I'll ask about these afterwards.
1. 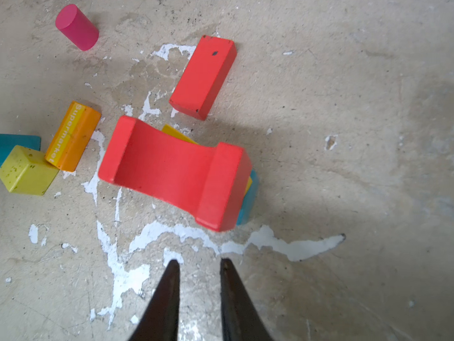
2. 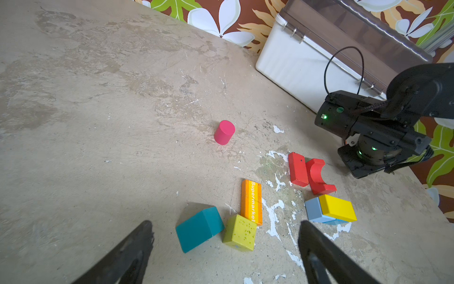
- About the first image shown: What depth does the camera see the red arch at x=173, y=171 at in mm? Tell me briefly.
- Depth: 96 millimeters.
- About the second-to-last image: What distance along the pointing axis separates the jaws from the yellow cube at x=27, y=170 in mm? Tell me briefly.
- Around 94 millimeters forward.
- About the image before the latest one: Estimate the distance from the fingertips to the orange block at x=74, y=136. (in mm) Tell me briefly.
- I'd put it at 160 millimeters.
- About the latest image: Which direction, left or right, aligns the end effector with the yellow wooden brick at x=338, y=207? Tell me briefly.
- Looks like right.
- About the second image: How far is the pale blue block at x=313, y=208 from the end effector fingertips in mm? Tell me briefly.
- Around 237 millimeters to the pale blue block at x=313, y=208.
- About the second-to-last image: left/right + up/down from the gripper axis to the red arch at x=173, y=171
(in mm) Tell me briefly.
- Just 10 millimeters to the left and 36 millimeters up.
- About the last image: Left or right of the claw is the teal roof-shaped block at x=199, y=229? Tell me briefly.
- Left, judging by the image.
